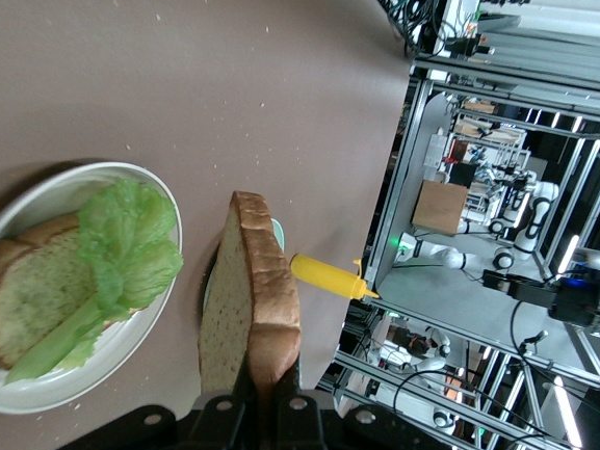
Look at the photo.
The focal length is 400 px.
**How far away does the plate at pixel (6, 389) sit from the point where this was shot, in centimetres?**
Somewhere near 27.6 centimetres.

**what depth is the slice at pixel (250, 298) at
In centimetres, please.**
It's roughly 15.4 centimetres from the lens.

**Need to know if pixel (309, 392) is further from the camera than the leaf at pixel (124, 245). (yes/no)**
no

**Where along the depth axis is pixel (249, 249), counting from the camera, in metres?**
About 0.176 metres from the camera.

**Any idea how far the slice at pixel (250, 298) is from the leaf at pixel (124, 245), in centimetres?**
Approximately 21.8 centimetres.

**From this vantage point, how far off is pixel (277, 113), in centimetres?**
Roughly 56.9 centimetres.

